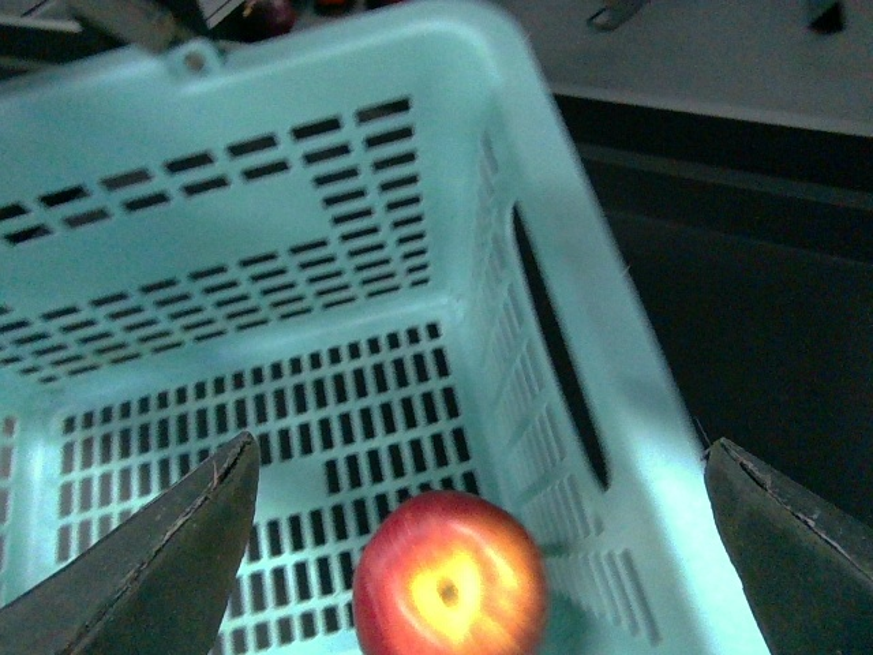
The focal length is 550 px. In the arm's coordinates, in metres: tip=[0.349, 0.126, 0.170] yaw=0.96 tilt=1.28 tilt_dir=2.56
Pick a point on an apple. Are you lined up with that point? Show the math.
Apple: pixel (450, 580)
Spot straight below the gripper: (485, 643)
Offset right in the picture ≈ -0.013 m
Offset up in the picture ≈ 0.022 m
Picture right, in the arm's axes = (cos(yaw), sin(yaw)) = (cos(0.96), sin(0.96)) = (0.574, 0.819)
Picture up, in the arm's axes = (-sin(yaw), cos(yaw)) = (-0.819, 0.574)
Move = offset right * picture right + offset up * picture up = -0.013 * (0.574, 0.819) + 0.022 * (-0.819, 0.574) = (-0.025, 0.002) m
New position = tip + move = (0.349, 0.126) + (-0.025, 0.002) = (0.324, 0.128) m
Distance to move = sqrt((-0.025)^2 + 0.002^2) = 0.025 m
Lined up (within 0.02 m)? 0.025 >= 0.02, so no
